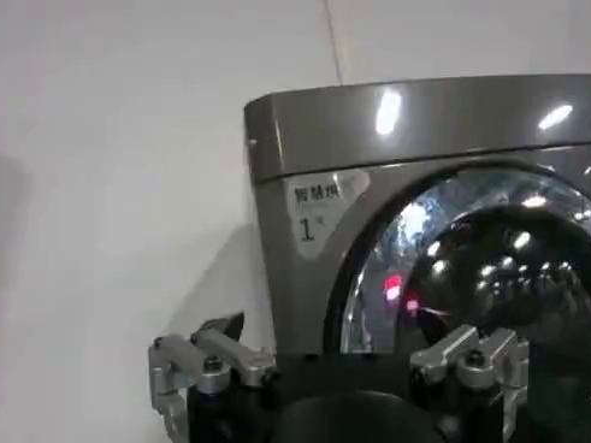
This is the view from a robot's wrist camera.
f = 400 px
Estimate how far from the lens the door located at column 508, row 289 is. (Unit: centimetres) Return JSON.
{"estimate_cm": 63.2}

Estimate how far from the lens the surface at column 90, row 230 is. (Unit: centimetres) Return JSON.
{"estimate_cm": 123.4}

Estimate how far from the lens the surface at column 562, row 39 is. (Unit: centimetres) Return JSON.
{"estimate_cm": 180.4}

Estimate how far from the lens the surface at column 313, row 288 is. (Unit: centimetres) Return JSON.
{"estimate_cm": 56.1}

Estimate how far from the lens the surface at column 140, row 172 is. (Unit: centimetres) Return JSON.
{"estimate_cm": 129.6}

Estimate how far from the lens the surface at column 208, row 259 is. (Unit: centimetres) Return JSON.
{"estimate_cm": 127.2}

